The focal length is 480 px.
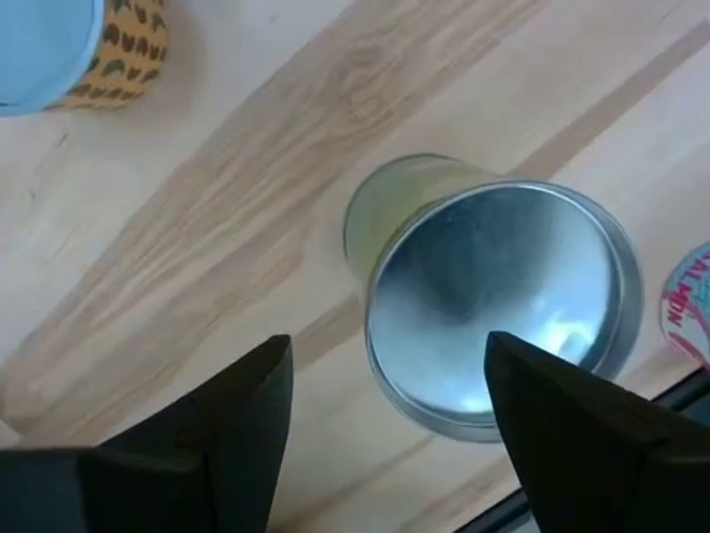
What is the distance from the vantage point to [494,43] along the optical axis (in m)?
0.187

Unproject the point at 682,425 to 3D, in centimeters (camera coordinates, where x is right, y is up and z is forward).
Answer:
(4.4, -2.1, 6.4)

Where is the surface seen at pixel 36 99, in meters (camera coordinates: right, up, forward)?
(-0.089, 0.046, 0.131)

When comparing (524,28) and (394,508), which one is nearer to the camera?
(524,28)

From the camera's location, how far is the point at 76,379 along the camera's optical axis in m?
0.213

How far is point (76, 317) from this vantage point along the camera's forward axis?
0.205m

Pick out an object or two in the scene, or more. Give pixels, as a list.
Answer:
- silvery-lidded can [503, 302]

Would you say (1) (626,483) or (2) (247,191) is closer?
(1) (626,483)

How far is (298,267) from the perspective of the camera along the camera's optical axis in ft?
0.676

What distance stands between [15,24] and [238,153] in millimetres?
81

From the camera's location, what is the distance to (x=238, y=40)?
0.179 m

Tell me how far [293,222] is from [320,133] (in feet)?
0.123

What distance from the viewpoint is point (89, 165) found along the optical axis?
0.188 metres

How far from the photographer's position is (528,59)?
0.189 meters

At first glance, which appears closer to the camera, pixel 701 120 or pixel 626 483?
pixel 626 483

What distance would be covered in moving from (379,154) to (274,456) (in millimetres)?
137

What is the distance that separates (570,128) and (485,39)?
5.0cm

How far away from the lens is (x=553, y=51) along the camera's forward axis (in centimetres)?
18.9
